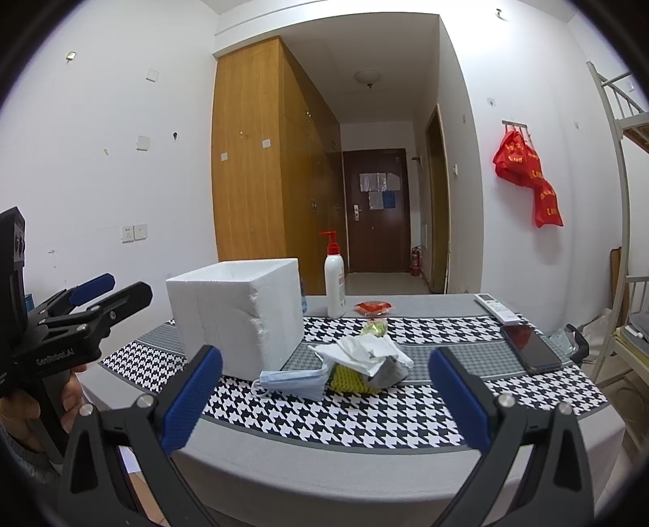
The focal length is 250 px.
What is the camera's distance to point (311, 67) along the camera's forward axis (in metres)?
1.839

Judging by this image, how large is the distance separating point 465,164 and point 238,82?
1810 millimetres

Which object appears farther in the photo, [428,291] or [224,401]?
[428,291]

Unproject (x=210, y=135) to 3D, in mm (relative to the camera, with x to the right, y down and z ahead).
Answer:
(-890, -1091, 1558)

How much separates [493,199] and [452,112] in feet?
2.758

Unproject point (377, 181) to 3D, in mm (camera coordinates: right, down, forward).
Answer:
(845, -1522, 3741)

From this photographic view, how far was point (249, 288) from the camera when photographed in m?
0.306

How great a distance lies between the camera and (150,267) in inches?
46.08

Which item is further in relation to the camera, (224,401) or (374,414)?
(224,401)

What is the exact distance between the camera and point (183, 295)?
33.7 cm

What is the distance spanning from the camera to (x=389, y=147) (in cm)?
355.4

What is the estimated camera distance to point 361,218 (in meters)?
3.949

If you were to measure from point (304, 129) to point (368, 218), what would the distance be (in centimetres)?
219.4

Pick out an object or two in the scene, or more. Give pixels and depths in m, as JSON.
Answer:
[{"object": "small green packet", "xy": [375, 326], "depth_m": 0.437}, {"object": "dark phone", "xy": [528, 352], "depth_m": 0.304}, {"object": "pump bottle", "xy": [334, 284], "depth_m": 0.556}, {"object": "white remote", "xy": [496, 310], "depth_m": 0.474}, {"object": "table", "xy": [365, 478], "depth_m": 0.179}]

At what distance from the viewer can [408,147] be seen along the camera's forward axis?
347.4 cm

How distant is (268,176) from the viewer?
1566mm

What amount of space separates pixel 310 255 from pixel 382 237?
2.090 meters
